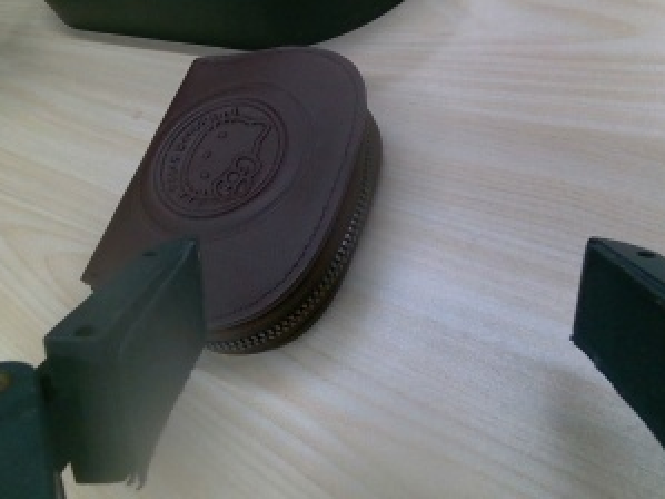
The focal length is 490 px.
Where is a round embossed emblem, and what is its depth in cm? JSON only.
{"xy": [221, 152], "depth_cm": 16.6}
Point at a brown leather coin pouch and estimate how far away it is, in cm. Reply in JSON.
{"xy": [254, 181], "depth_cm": 15.6}
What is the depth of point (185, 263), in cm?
9.1
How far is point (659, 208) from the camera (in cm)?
14.2
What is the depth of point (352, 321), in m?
0.15
